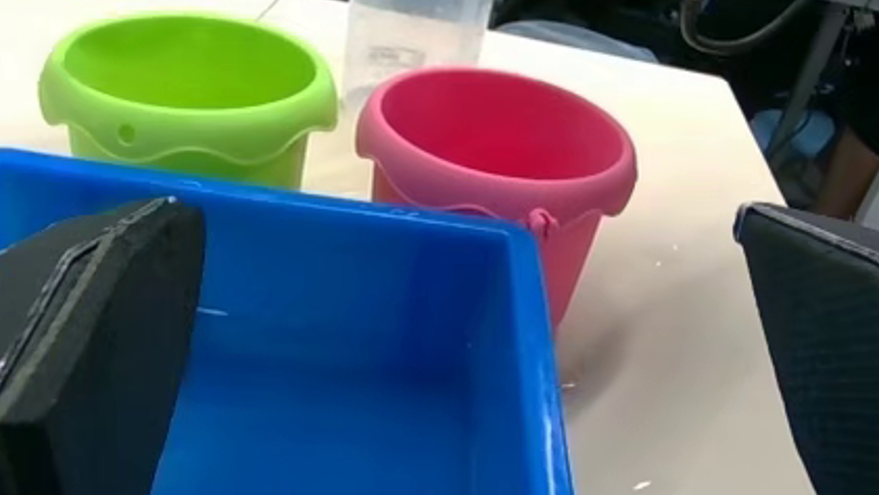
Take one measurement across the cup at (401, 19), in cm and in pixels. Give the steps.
Actual size ≈ 9.0 cm
Edges: (350, 14), (485, 27)
Size in the image = √((485 - 350)² + (27 - 14)²) = 136 px
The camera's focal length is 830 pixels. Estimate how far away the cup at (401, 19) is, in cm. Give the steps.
Distance = focal length × actual size / size in the image = 830 × 9.0 / 136 = 54.9 cm
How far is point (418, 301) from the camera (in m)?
0.304
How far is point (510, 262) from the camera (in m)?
0.283
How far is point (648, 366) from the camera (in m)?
0.375
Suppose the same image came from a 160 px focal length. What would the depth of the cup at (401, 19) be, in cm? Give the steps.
Distance = focal length × actual size / size in the image = 160 × 9.0 / 136 = 10.6 cm
